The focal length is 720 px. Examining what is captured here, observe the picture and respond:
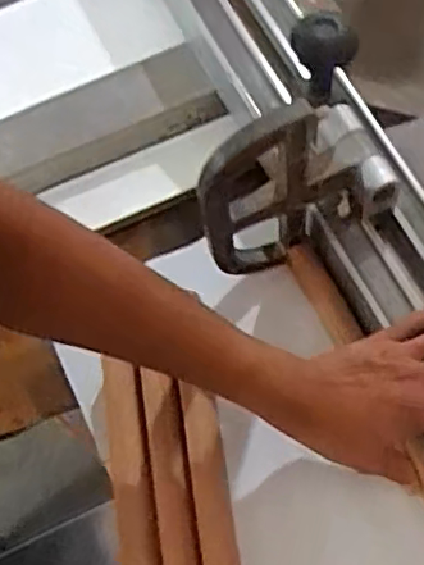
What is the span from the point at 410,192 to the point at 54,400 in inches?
13.49

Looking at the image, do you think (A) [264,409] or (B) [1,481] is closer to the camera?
(A) [264,409]

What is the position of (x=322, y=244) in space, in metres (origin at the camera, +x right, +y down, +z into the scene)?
(0.089, -0.030, 0.576)

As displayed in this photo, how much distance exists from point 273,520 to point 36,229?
0.897 ft

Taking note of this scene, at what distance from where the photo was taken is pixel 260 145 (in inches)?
18.47

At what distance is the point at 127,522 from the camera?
20.21 inches

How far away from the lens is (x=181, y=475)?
539 millimetres

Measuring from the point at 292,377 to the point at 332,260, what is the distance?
0.433 ft

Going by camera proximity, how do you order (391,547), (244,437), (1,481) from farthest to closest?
1. (1,481)
2. (244,437)
3. (391,547)

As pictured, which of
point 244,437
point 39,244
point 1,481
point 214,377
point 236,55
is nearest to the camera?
point 39,244

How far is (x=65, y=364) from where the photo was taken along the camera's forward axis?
1.978ft

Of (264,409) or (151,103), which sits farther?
(151,103)

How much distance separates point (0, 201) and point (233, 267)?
9.02 inches

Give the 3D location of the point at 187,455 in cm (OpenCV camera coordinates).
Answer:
(-1.9, 13.3, 54.5)

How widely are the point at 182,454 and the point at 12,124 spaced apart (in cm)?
36.8

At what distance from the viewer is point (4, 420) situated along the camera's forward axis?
0.624 m

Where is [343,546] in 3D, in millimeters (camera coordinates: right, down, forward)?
(96, 193, 502)

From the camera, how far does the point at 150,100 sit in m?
0.712

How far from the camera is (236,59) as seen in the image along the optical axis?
2.138ft

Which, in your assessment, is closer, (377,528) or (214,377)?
(214,377)

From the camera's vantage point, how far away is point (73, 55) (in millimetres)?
769

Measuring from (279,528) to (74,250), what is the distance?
25.7 centimetres

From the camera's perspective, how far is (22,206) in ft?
1.334
